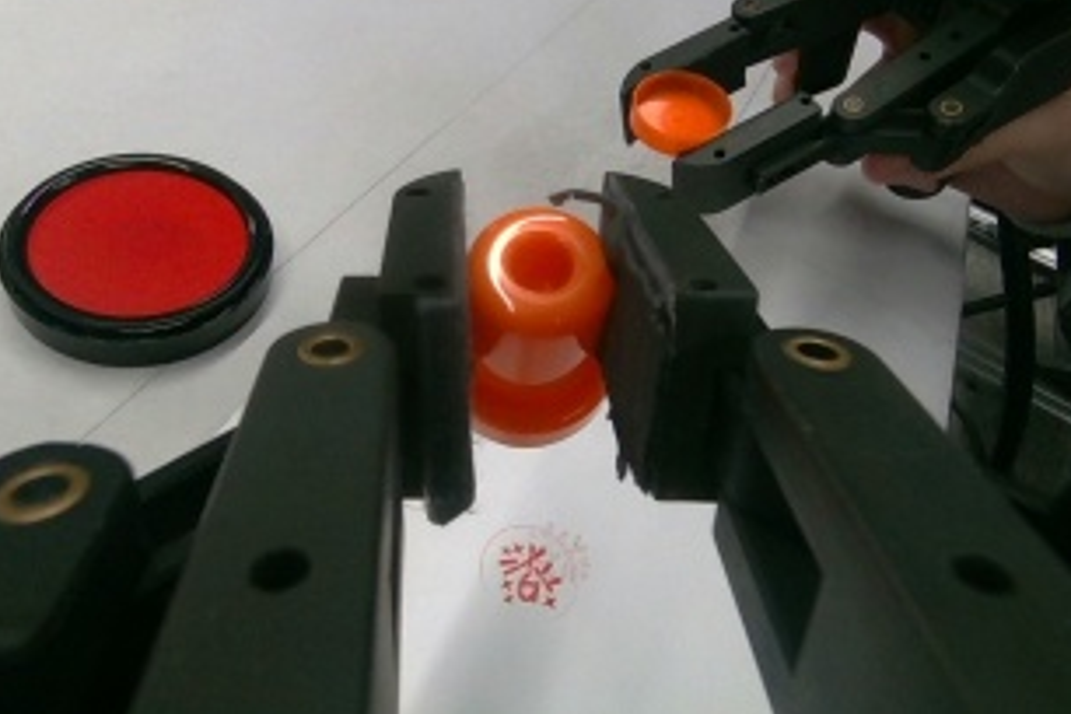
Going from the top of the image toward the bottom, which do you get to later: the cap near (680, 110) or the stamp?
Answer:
The stamp
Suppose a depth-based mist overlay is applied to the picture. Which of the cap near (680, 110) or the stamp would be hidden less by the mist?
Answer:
The stamp
